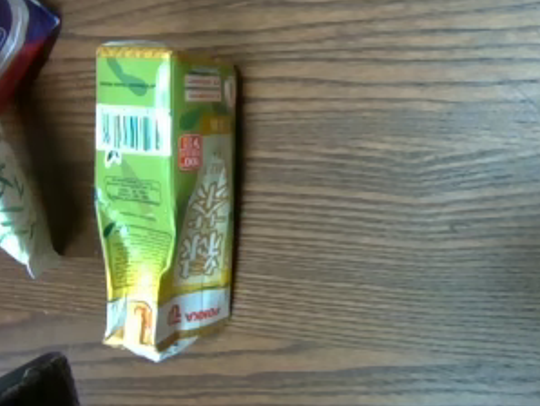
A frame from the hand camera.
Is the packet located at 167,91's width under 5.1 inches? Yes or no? Yes
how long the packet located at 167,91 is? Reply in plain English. It measures roughly 5.3 inches.
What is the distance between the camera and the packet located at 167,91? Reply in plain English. Roughly 9.3 inches from the viewpoint.
